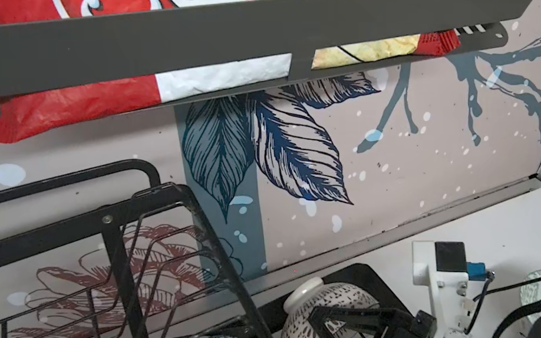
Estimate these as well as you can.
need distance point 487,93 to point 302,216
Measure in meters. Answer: approx. 0.322 m
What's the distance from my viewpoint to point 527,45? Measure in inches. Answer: approx. 21.5 in
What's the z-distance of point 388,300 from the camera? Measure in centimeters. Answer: approx. 42.7 cm
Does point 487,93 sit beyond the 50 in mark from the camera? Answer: no
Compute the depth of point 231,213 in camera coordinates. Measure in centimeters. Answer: approx. 50.0 cm
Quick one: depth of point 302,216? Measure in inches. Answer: approx. 21.6 in
